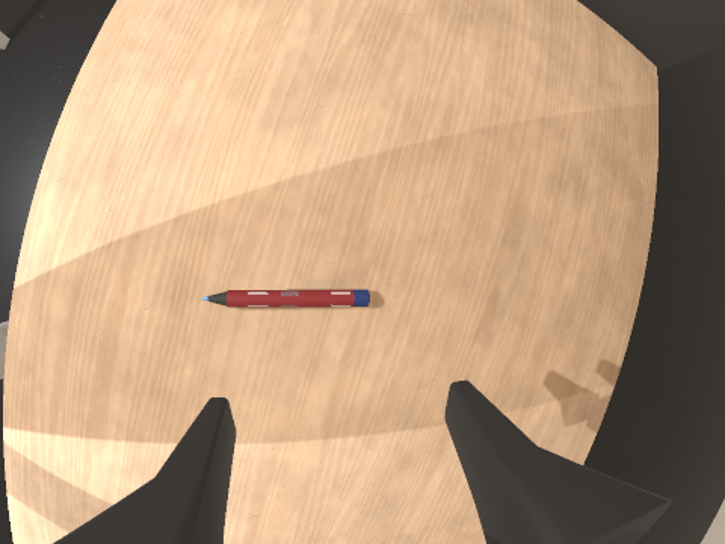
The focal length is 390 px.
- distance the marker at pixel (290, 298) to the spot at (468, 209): 7.6 inches.
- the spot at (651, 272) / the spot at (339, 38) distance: 71.1 inches.
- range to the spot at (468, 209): 14.6 inches.
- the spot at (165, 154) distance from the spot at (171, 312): 5.6 inches.
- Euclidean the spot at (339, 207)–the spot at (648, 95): 20.8 inches.
